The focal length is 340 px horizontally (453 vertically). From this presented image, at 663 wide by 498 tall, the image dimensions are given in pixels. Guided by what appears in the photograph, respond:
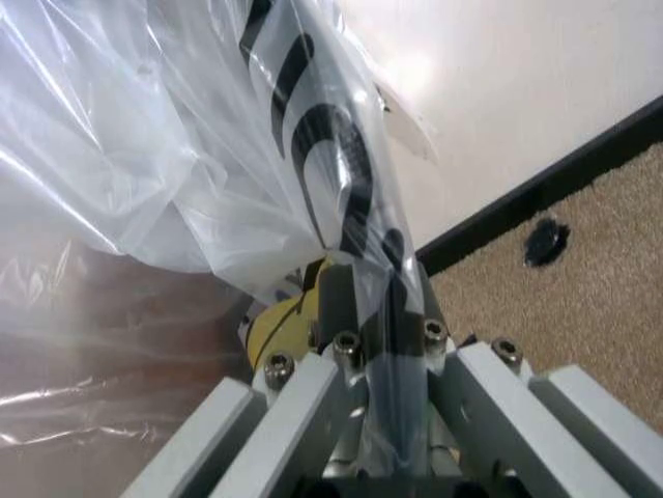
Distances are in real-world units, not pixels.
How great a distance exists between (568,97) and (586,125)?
0.044m

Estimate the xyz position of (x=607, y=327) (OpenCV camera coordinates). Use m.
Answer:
(0.302, 0.062, 0.360)

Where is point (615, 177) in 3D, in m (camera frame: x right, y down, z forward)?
(0.357, -0.069, 0.414)

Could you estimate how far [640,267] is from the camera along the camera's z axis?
36.1 cm

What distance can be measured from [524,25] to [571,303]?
9.48 inches

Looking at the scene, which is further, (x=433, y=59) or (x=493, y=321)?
(x=493, y=321)

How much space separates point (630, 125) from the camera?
15.40 inches

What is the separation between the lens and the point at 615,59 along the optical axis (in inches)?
13.95

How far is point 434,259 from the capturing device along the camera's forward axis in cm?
52.1

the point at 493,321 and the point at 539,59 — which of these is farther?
the point at 493,321

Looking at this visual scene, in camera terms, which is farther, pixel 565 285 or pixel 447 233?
pixel 447 233

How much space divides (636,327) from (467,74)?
26.4 cm

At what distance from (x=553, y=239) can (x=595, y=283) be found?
2.57 inches

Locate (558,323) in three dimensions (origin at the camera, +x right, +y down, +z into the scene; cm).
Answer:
(27.2, 6.3, 39.4)

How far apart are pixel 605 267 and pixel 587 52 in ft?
0.590

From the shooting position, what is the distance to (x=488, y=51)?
355 mm

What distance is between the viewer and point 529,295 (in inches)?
16.89

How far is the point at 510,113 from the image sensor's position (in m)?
0.392

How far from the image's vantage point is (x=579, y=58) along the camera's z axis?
355 mm

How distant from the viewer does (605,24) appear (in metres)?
0.336
